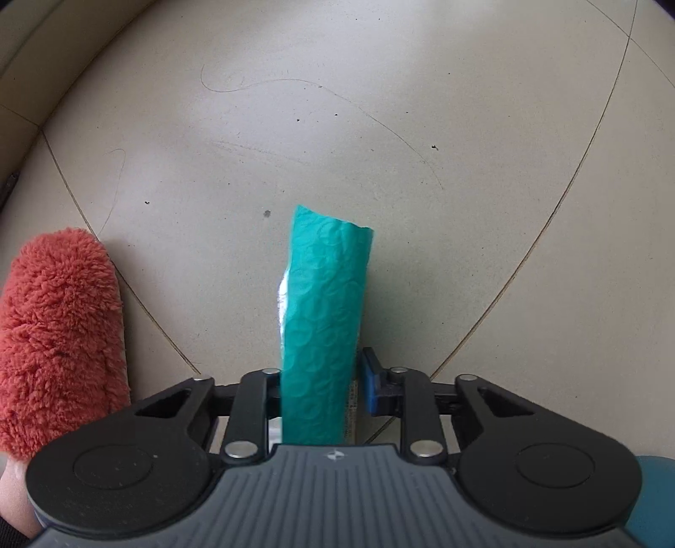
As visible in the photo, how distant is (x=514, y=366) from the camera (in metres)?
0.160

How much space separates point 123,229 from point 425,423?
221 millimetres

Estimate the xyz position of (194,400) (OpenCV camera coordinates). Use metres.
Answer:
(-0.042, 0.034, 0.078)

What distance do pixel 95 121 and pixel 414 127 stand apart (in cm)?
28.2

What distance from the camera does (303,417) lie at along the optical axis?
0.099 metres

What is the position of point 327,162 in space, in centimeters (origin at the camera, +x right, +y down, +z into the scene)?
(-0.8, -6.9, 17.6)

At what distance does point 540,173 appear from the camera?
16.7 centimetres

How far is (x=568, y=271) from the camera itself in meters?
0.162

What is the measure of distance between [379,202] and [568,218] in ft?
0.418

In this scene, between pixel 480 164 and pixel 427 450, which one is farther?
pixel 480 164

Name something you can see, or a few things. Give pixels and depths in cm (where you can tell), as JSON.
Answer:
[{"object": "tiled floor", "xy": [422, 126], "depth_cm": 17.4}, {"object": "teal bubble-wrap sheet", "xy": [325, 312], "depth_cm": 10.3}, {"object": "fuzzy red slipper", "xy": [58, 332]}]

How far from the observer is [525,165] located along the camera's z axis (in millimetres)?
168

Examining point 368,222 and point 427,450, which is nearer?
point 427,450

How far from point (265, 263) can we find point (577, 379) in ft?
0.697

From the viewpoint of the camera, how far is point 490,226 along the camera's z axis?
6.57 inches

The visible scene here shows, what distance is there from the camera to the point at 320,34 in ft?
0.609

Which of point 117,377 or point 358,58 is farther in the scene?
point 358,58

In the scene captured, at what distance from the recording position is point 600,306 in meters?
0.158
